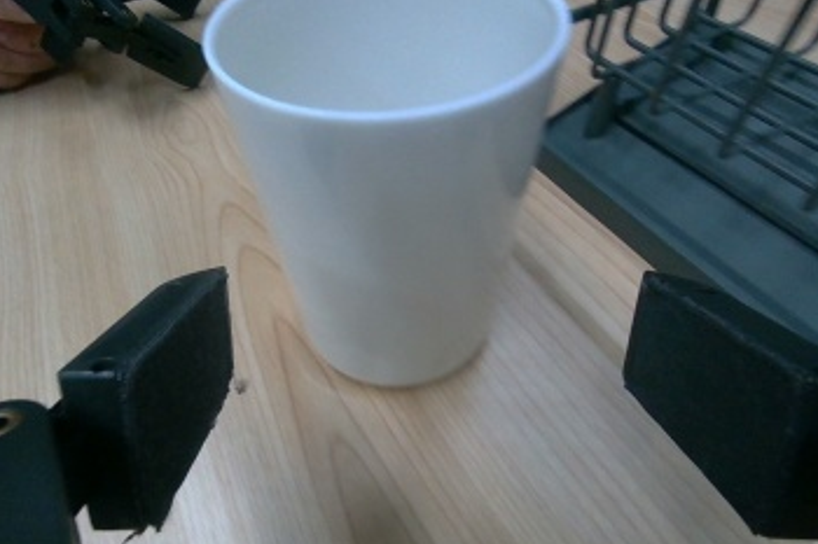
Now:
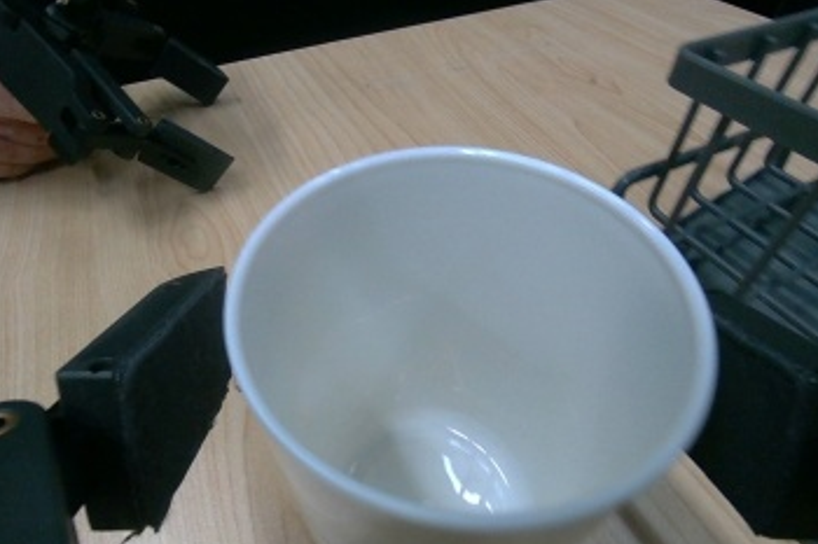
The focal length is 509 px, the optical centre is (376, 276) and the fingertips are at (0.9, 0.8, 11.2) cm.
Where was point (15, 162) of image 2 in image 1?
[11, 71]
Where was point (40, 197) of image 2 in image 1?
[38, 103]
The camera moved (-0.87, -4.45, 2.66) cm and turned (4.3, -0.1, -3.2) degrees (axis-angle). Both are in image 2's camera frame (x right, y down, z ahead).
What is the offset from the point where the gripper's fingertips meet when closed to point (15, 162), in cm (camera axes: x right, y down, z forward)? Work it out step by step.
Same point in image 1: (11, 71)
Lens distortion: small
With the camera's turn undone = (11, 71) rotated by (-4.3, 0.1, 3.2) degrees = (33, 95)
Shift in y = 95 - 162 = -67 px
Pixels from centre = 95 - 276 = -181 px
Depth = (focal length * move down - pixels from centre * move ahead) / shift = (509 * (-4.45) - (-181) * 2.66) / (-67) = (-2265.05 - (-481.46)) / (-67) = -1783.59 / (-67) = 26.6 cm
Right of the camera ≈ -19.1 cm
Down from the camera ≈ -6.1 cm
Offset = (right, down, depth) - fingertips = (-19.1, -6.1, 26.6) - (0.9, 0.8, 11.2) = (-20.0, -6.9, 15.4) cm
Between the fingers? no
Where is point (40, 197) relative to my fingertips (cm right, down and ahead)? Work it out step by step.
Same point in image 1: (38, 103)
Lens distortion: small
With the camera's turn undone = (38, 103) rotated by (-4.3, 0.1, 3.2) degrees = (56, 127)
Shift in y = 127 - 197 = -70 px
Pixels from centre = 127 - 276 = -149 px
Depth = (focal length * move down - pixels from centre * move ahead) / shift = (509 * (-4.45) - (-149) * 2.66) / (-70) = (-2265.05 - (-396.34)) / (-70) = -1868.71 / (-70) = 26.7 cm
Right of the camera ≈ -17.8 cm
Down from the camera ≈ -4.2 cm
Offset = (right, down, depth) - fingertips = (-17.8, -4.2, 26.7) - (0.9, 0.8, 11.2) = (-18.7, -5.0, 15.5) cm
Between the fingers? no
